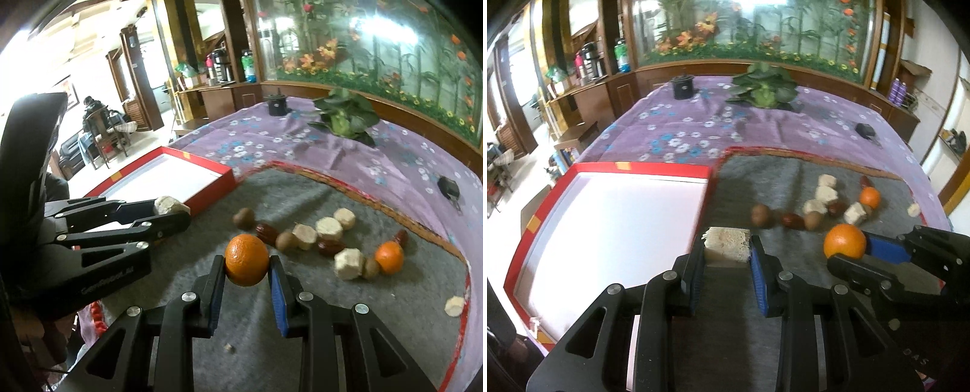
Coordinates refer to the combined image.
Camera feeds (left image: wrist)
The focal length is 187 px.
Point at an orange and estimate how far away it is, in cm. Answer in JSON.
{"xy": [247, 259], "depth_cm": 10.4}
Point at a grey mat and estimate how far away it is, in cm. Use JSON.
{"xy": [322, 291], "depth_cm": 15.5}
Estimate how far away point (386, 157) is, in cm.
27.6
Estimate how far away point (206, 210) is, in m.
0.249
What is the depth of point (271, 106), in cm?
48.4
